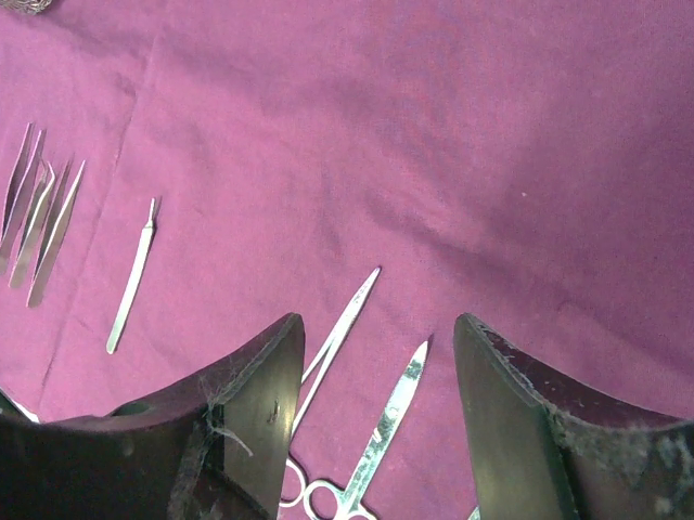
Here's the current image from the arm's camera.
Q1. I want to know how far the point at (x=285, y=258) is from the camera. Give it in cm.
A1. approximately 28.5 centimeters

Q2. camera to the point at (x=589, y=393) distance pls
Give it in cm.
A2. approximately 8.0 centimeters

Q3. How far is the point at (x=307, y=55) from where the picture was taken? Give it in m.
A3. approximately 0.274 meters

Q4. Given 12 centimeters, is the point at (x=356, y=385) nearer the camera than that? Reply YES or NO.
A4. NO

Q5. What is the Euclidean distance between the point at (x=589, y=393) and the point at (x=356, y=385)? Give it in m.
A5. approximately 0.196 meters

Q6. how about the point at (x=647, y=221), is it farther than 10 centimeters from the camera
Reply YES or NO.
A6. YES

